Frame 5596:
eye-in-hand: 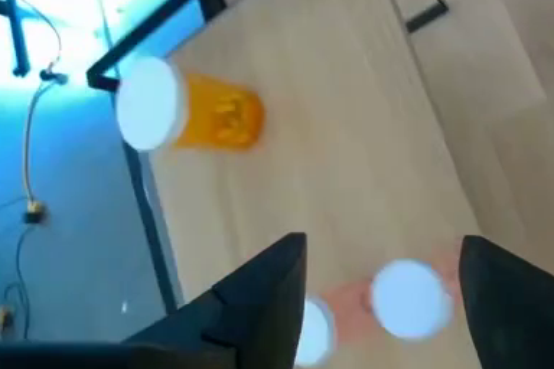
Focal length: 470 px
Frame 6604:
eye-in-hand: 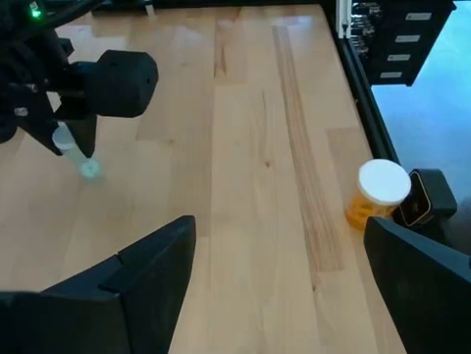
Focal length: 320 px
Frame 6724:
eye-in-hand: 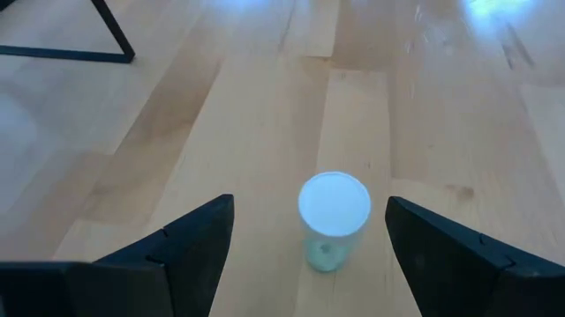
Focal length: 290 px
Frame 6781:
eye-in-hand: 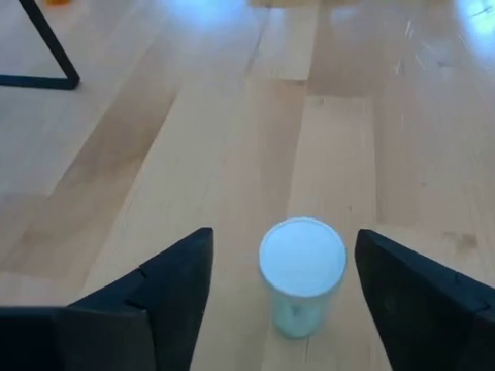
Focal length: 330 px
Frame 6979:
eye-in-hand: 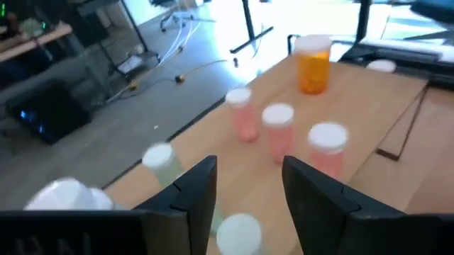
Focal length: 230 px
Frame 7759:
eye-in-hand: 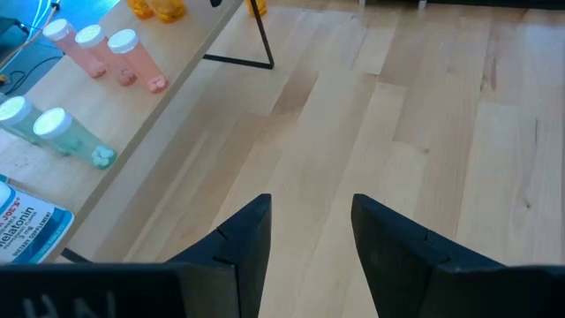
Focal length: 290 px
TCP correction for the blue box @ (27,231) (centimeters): left: 20.4 / down: 6.6
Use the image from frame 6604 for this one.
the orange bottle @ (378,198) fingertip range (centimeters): 18.7
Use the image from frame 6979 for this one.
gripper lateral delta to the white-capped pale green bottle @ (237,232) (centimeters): left: 0.5
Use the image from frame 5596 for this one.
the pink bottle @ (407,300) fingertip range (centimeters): 5.5
